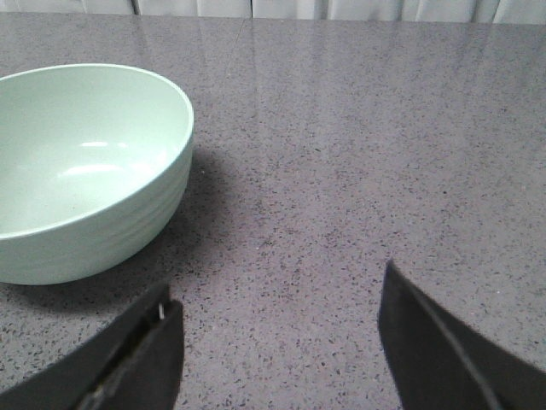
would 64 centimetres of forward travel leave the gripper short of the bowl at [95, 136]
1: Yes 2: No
2: No
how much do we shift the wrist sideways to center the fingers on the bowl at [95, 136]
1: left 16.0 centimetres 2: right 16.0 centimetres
1: left 16.0 centimetres
